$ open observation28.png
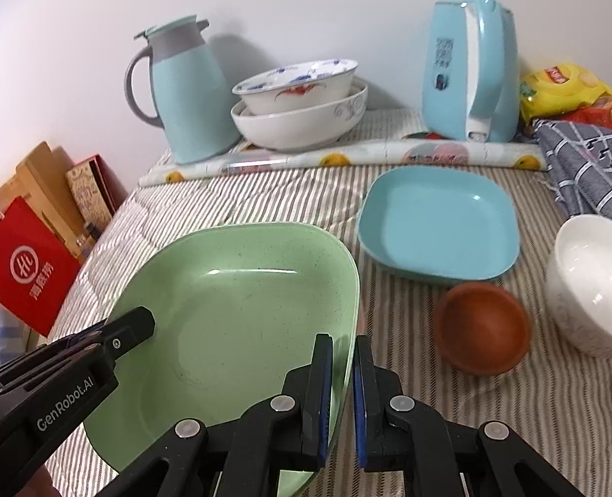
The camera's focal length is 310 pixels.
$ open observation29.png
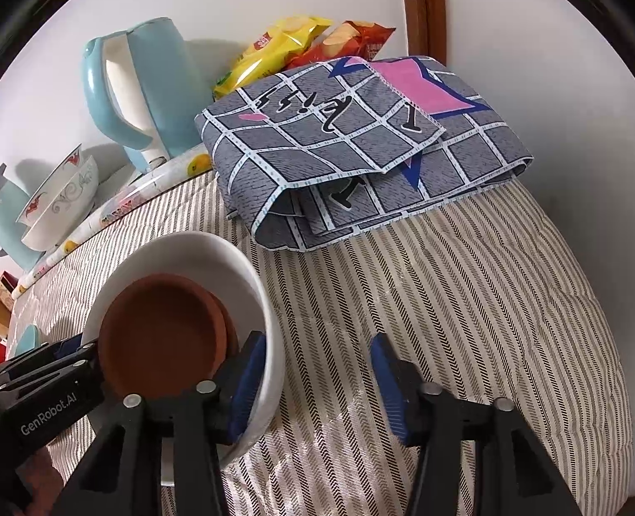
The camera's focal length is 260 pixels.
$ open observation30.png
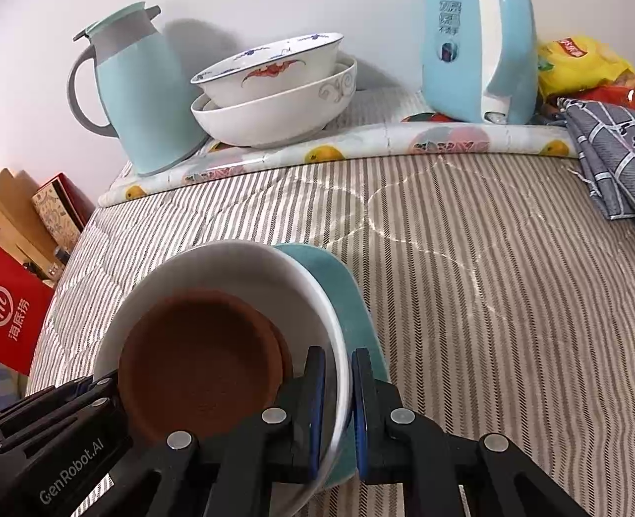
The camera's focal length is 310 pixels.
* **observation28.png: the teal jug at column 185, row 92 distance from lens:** 15.5 inches
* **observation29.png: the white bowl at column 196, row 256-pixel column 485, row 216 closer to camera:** the white bowl at column 196, row 256
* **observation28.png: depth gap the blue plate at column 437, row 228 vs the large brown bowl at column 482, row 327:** 3.2 inches
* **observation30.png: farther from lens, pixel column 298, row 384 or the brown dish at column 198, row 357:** the brown dish at column 198, row 357
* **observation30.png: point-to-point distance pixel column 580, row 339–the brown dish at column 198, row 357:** 9.2 inches
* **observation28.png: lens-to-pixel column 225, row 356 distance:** 6.0 inches
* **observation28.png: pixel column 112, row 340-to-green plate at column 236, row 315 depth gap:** 1.6 inches
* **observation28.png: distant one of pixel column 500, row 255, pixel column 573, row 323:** pixel column 500, row 255
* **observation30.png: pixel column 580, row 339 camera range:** 5.7 inches
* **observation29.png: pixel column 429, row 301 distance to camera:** 5.6 inches
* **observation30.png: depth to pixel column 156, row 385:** 4.5 inches
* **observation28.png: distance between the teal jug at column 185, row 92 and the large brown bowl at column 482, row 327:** 18.7 inches
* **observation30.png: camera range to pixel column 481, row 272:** 7.6 inches
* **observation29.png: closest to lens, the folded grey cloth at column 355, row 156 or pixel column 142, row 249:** pixel column 142, row 249
